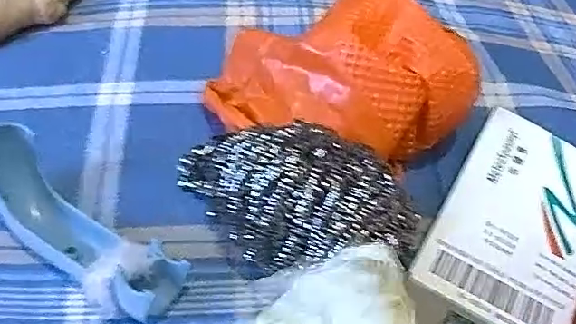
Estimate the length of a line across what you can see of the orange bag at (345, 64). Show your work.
Physical span ≈ 8.3 cm
Opposite edges: (233, 42), (478, 90)
Apparent span = √((478 - 233)² + (90 - 42)²) = 250 px
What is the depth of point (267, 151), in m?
0.139
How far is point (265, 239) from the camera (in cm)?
13.6
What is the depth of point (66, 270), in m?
0.139
